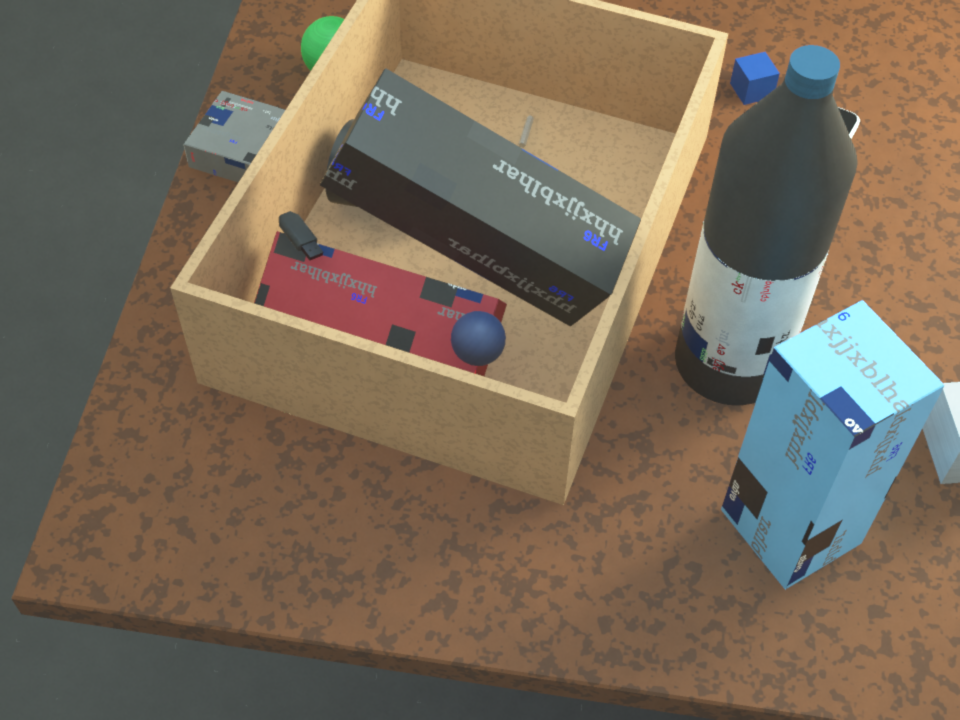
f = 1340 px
Based on this photo, what's the distance between the cube at x=754, y=77 and the ball at x=478, y=338 in millimetres? Reply in plain English.
426mm
Based on this photo, what's the distance between the box at x=481, y=200 and the plug at x=300, y=235 in millimetres? Reply in plain English.
158mm
Based on this photo, what's the distance between the spot at pixel x=687, y=262 and the spot at pixel x=208, y=194 in millimetres? Reply in plain English.
413mm
